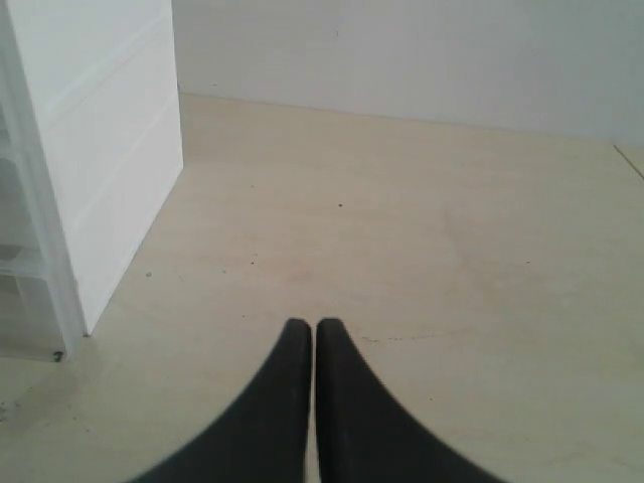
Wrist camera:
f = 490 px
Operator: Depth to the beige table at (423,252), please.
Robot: 433 mm from the camera.
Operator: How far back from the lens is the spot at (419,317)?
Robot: Roughly 363 mm.
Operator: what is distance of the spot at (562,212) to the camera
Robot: About 526 mm.
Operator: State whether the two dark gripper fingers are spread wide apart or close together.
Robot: The two dark fingers are close together, with only a narrow gap between them.
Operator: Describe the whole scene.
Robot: A mostly bare beige surface with a few small dark specks and marks fills most of the view. A white panelled structure with shelf-like openings stands on the left, and a plain pale wall or panel runs along the back. Two dark gripper fingers reach in from the bottom.
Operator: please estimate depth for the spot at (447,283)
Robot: Around 401 mm.
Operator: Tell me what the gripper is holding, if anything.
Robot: The gripper isn't holding anything.
